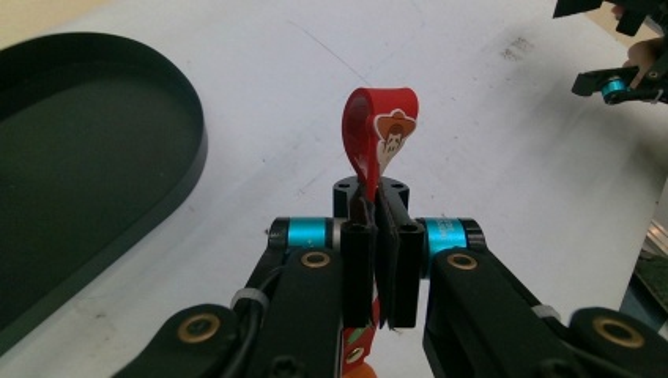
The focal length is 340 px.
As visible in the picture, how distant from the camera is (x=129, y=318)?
0.699ft

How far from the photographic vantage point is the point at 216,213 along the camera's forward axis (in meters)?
0.249

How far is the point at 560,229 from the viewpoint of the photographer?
31.1 centimetres

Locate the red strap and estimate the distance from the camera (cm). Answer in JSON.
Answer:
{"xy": [377, 137], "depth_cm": 9.4}

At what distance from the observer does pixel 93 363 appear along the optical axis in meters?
0.201

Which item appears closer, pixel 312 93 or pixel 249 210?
pixel 249 210

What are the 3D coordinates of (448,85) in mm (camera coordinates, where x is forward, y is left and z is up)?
(346, -115, 105)

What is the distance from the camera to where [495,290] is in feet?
0.204

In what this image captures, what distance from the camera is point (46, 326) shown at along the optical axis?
0.203 meters

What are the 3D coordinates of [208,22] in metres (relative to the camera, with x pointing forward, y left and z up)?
(0.309, 0.114, 0.151)

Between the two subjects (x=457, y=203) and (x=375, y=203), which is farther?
(x=457, y=203)

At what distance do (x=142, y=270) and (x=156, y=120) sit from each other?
114 millimetres

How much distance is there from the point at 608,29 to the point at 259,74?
0.456 meters

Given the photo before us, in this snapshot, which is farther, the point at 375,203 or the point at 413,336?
the point at 413,336

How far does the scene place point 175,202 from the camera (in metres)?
0.236

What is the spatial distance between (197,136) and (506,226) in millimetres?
269

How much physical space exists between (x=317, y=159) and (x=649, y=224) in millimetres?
337

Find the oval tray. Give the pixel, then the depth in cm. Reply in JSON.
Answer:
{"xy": [87, 172], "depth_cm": 23.9}

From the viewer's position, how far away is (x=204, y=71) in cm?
29.0
